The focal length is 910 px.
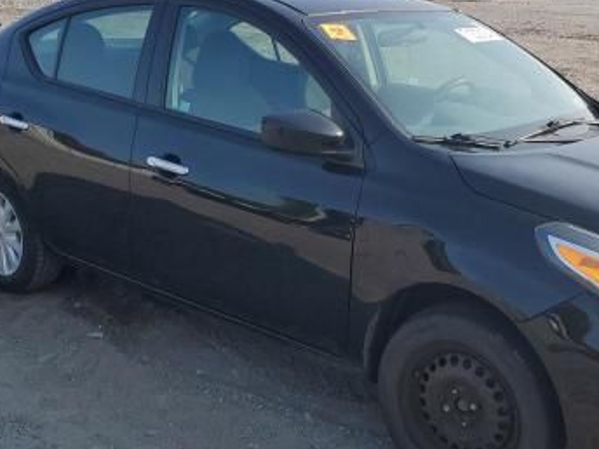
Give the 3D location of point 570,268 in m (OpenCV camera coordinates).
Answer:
(0.87, 0.14, 2.88)

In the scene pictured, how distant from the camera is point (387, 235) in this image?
3317 mm

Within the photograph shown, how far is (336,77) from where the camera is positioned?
3641 mm

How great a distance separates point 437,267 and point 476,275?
0.53ft

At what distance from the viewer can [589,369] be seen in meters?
2.82

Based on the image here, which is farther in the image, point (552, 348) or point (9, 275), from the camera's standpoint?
point (9, 275)

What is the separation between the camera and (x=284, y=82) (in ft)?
12.5

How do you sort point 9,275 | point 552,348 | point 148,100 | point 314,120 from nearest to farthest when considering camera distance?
point 552,348 < point 314,120 < point 148,100 < point 9,275

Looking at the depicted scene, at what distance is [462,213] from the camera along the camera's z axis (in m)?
3.15

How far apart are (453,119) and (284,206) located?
79cm

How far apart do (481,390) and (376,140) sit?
3.32 ft

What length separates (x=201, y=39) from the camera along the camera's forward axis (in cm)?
417

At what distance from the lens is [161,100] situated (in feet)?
13.7

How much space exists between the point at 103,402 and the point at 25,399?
1.13 ft

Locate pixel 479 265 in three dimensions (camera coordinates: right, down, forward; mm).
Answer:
(609, 138, 3050)

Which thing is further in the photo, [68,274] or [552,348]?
[68,274]

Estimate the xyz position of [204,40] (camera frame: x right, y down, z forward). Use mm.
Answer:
(-424, -827, 4153)

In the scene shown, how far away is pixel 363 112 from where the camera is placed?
3.53 metres

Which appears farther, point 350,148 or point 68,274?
point 68,274

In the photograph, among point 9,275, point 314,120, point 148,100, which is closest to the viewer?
point 314,120

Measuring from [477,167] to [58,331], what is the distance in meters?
2.52

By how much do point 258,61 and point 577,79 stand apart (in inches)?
459

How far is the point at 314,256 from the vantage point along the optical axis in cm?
356
